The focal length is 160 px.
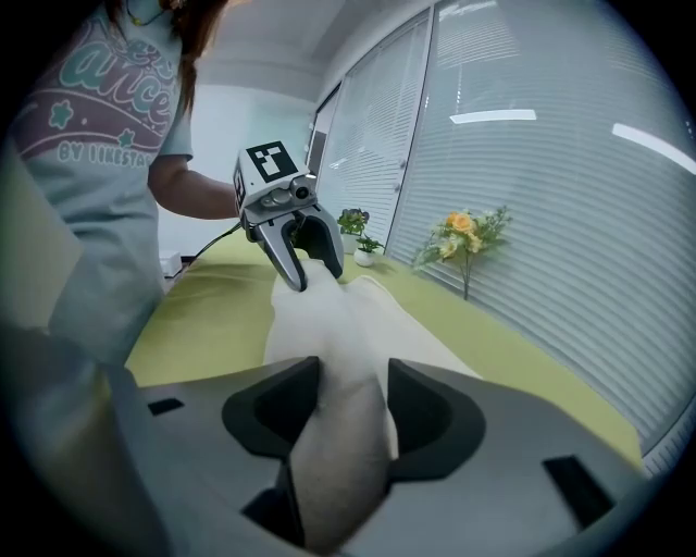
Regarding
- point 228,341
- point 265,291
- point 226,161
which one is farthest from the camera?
point 226,161

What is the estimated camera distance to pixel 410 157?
522mm

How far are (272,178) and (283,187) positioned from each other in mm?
21

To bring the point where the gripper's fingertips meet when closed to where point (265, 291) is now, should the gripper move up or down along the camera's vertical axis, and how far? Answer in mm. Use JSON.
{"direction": "up", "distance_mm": 34}

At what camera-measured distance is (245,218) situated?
178 millimetres

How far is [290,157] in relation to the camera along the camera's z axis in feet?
0.575

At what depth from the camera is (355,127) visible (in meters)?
0.857

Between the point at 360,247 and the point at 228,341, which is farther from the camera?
the point at 360,247

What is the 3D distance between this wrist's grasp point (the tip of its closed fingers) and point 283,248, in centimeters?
14.0

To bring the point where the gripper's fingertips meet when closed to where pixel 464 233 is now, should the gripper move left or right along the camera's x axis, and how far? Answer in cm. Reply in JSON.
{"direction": "right", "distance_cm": 25.3}

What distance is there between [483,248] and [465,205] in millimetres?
146

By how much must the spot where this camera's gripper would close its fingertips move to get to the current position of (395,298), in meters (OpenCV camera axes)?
(0.091, -0.015, 0.201)

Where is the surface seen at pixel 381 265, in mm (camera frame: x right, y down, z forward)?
(92, -39, 499)

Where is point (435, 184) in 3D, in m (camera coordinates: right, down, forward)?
(0.273, -0.306, 0.457)

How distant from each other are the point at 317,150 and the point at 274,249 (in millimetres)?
2506

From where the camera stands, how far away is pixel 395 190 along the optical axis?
594 mm

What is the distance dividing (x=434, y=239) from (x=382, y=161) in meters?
0.498

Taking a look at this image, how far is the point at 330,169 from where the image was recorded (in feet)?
3.877

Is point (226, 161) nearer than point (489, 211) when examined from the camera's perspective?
No

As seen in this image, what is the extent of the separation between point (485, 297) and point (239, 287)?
1.769 ft

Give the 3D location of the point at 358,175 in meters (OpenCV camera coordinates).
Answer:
(0.039, -0.579, 0.835)

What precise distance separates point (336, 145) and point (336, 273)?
1364 millimetres

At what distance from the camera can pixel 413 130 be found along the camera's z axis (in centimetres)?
48.2

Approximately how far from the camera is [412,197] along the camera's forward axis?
0.540 meters

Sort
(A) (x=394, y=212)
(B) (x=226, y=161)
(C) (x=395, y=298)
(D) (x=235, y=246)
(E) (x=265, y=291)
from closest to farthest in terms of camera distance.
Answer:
(E) (x=265, y=291) < (C) (x=395, y=298) < (D) (x=235, y=246) < (A) (x=394, y=212) < (B) (x=226, y=161)

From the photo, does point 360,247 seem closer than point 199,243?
Yes

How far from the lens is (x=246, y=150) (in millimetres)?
142
